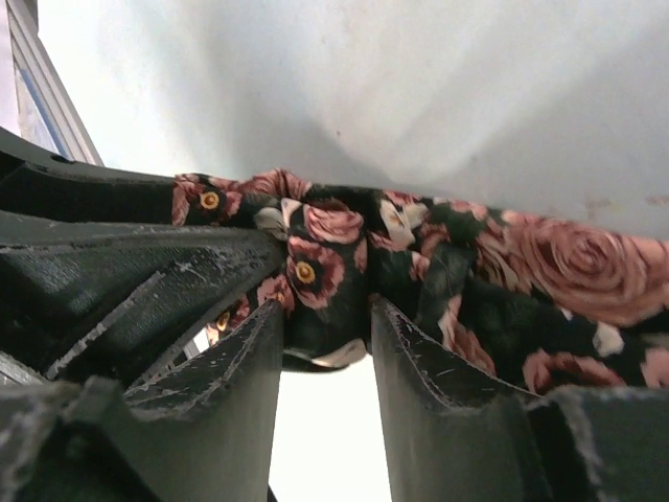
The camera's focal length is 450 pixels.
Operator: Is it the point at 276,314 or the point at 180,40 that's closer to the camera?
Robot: the point at 276,314
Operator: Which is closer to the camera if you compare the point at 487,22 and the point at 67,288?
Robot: the point at 487,22
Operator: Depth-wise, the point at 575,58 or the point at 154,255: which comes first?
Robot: the point at 575,58
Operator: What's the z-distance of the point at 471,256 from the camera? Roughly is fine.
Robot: 4 in
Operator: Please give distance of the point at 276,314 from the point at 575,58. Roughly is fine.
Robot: 4 in
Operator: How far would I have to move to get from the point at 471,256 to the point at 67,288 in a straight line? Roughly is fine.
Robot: 5 in
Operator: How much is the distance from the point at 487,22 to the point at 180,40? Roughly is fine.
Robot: 6 in
